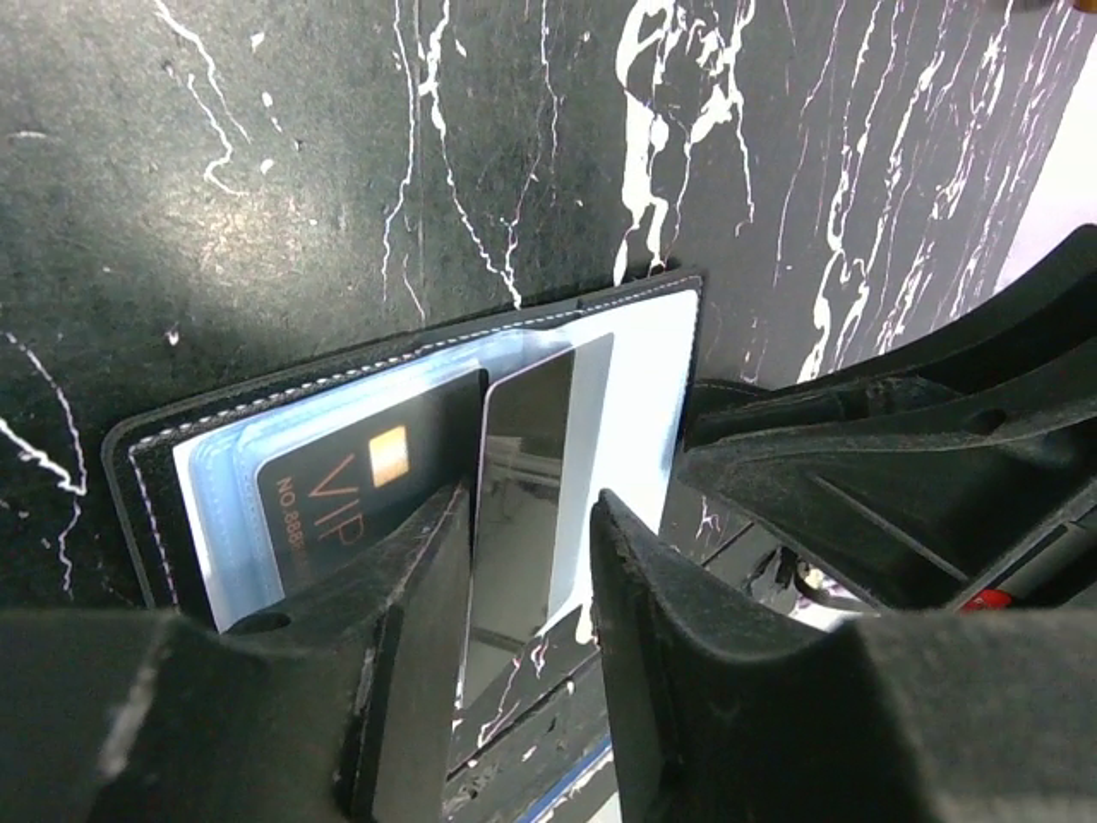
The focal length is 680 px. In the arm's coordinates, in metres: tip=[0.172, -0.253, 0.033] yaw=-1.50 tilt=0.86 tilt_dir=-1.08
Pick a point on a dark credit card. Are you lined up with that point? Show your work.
Dark credit card: pixel (340, 492)
Going straight down, the gripper lands at: (493, 480)
Gap right in the image: about -0.036 m
Gap up in the image: about 0.016 m
Image right, in the arm's axes = (cos(yaw), sin(yaw)) = (cos(-1.50), sin(-1.50)) = (0.071, -0.997)
Image up, in the arm's axes = (-sin(yaw), cos(yaw)) = (0.997, 0.071)
Move = gap right * image right + gap up * image up = -0.036 * (0.071, -0.997) + 0.016 * (0.997, 0.071) = (0.013, 0.037) m
New position = tip + move = (0.172, -0.253) + (0.013, 0.037) = (0.185, -0.216) m
Length of the move = sqrt(0.013^2 + 0.037^2) = 0.039 m
Lined up (within 0.02 m)? 0.039 >= 0.02, so no
